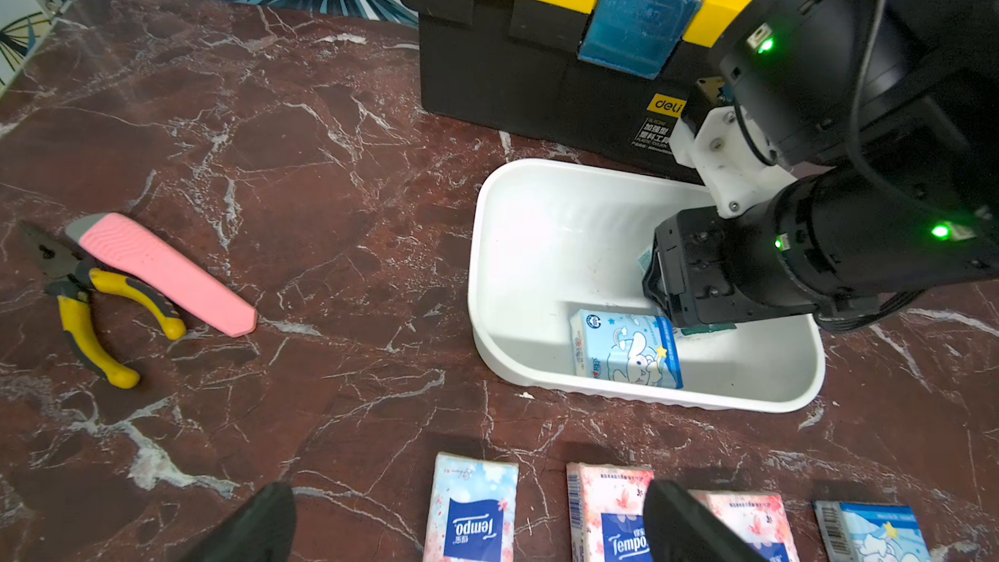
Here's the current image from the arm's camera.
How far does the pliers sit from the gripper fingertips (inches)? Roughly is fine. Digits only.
13

